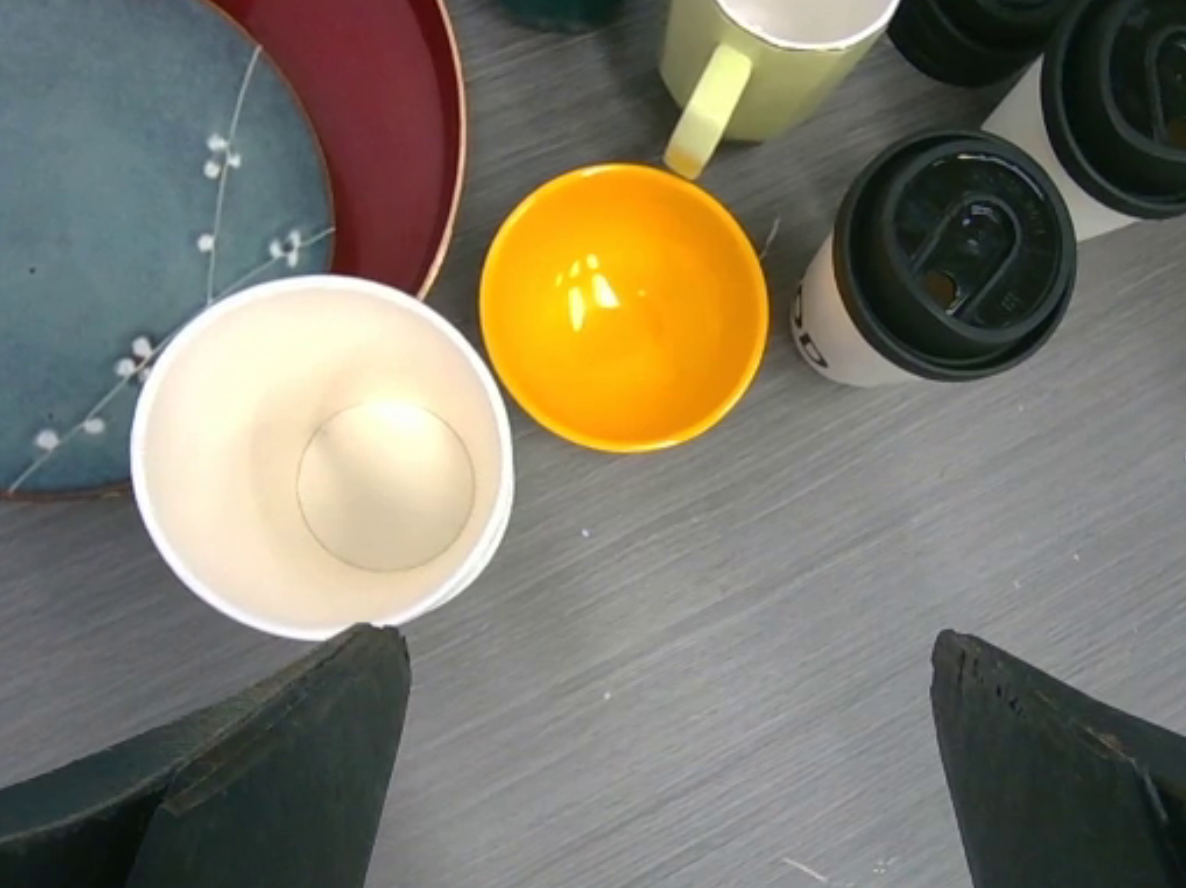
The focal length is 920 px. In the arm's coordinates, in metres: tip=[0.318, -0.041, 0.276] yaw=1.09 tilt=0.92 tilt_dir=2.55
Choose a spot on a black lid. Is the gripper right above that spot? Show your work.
Black lid: pixel (1154, 64)
Going straight down, the gripper lands at: (583, 594)
Error right in the picture ≈ 0.193 m
Error up in the picture ≈ 0.190 m
Picture right, in the arm's axes = (cos(yaw), sin(yaw)) = (cos(1.09), sin(1.09)) = (0.462, 0.887)
Picture up, in the arm's axes = (-sin(yaw), cos(yaw)) = (-0.887, 0.462)
Move = error right * picture right + error up * picture up = 0.193 * (0.462, 0.887) + 0.190 * (-0.887, 0.462) = (-0.079, 0.259) m
Target = tip + move = (0.318, -0.041) + (-0.079, 0.259) = (0.239, 0.218) m
Length of the move = sqrt((-0.079)^2 + 0.259^2) = 0.271 m
Lined up (within 0.02 m)? 0.271 >= 0.02, so no
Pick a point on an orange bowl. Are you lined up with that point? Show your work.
Orange bowl: pixel (625, 290)
Going straight down, the gripper lands at: (583, 594)
Error right in the picture ≈ 0.016 m
Error up in the picture ≈ 0.130 m
Picture right, in the arm's axes = (cos(yaw), sin(yaw)) = (cos(1.09), sin(1.09)) = (0.462, 0.887)
Picture up, in the arm's axes = (-sin(yaw), cos(yaw)) = (-0.887, 0.462)
Move = error right * picture right + error up * picture up = 0.016 * (0.462, 0.887) + 0.130 * (-0.887, 0.462) = (-0.108, 0.074) m
Target = tip + move = (0.318, -0.041) + (-0.108, 0.074) = (0.210, 0.033) m
Length of the move = sqrt((-0.108)^2 + 0.074^2) = 0.131 m
Lined up (within 0.02 m)? 0.131 >= 0.02, so no
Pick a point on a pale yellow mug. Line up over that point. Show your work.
Pale yellow mug: pixel (760, 40)
Going straight down, the gripper lands at: (583, 594)
Error right in the picture ≈ 0.053 m
Error up in the picture ≈ 0.190 m
Picture right, in the arm's axes = (cos(yaw), sin(yaw)) = (cos(1.09), sin(1.09)) = (0.462, 0.887)
Picture up, in the arm's axes = (-sin(yaw), cos(yaw)) = (-0.887, 0.462)
Move = error right * picture right + error up * picture up = 0.053 * (0.462, 0.887) + 0.190 * (-0.887, 0.462) = (-0.144, 0.135) m
Target = tip + move = (0.318, -0.041) + (-0.144, 0.135) = (0.174, 0.094) m
Length of the move = sqrt((-0.144)^2 + 0.135^2) = 0.197 m
Lined up to begin with (within 0.02 m)? 0.197 >= 0.02, so no
